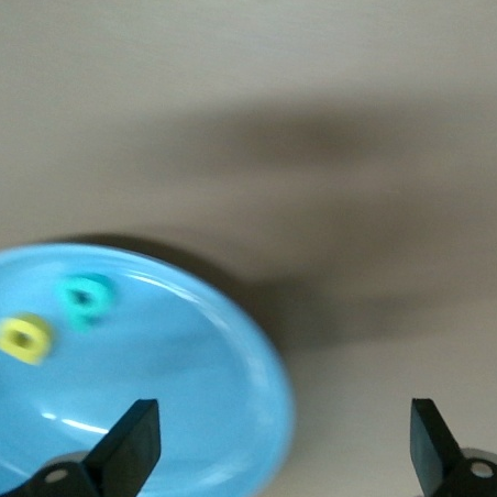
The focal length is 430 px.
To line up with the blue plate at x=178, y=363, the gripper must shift left.
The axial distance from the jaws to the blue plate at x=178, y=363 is 8 cm.
